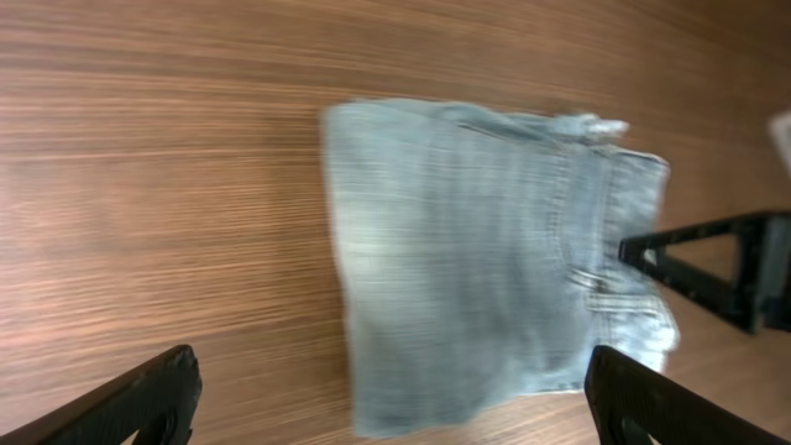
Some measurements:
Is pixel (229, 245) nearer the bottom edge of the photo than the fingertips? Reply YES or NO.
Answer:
NO
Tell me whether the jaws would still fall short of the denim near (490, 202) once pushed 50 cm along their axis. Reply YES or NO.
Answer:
NO
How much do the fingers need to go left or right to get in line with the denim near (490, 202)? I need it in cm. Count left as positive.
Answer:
-7.0
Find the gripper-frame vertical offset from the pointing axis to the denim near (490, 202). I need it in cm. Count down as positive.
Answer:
4.5
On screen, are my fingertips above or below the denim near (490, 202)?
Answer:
below
